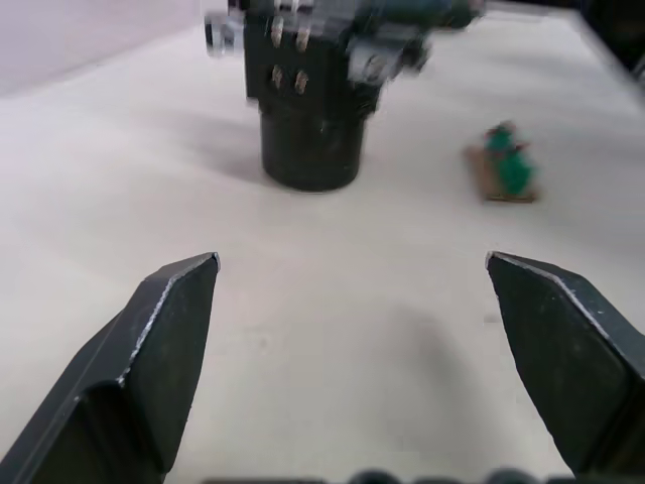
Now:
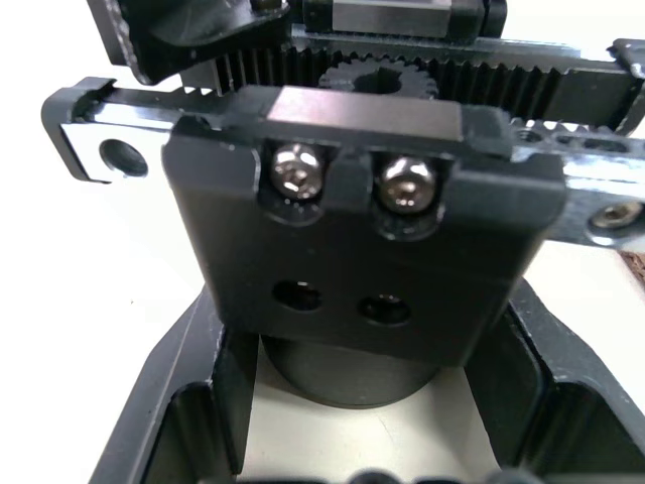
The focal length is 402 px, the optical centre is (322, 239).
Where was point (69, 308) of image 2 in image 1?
[178, 153]
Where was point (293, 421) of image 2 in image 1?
[275, 200]
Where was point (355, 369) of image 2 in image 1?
[303, 161]
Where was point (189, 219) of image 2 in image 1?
[252, 69]
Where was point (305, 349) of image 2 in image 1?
[284, 149]
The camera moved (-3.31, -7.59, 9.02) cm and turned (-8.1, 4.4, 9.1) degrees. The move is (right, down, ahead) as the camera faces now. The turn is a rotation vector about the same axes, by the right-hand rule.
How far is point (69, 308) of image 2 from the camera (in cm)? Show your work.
Same point in image 1: (178, 153)
Lens distortion: small
With the camera's turn undone = (178, 153) rotated by (8.1, -4.4, -9.1) degrees = (118, 116)
Disparity in y = 116 - 308 = -192 px
Pixels from centre = 116 - 239 = -123 px
Depth = (focal length × move down - pixels from centre × move ahead) / disparity = (402 × (-7.59) - (-123) × 9.02) / (-192) = (-3051.18 - (-1109.46)) / (-192) = -1941.72 / (-192) = 10.1 cm
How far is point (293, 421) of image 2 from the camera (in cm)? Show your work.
Same point in image 1: (275, 200)
Lens distortion: small
With the camera's turn undone = (275, 200) rotated by (8.1, -4.4, -9.1) degrees = (232, 152)
Disparity in y = 152 - 421 = -269 px
Pixels from centre = 152 - 239 = -87 px
Depth = (focal length × move down - pixels from centre × move ahead) / disparity = (402 × (-7.59) - (-87) × 9.02) / (-269) = (-3051.18 - (-784.74)) / (-269) = -2266.44 / (-269) = 8.4 cm
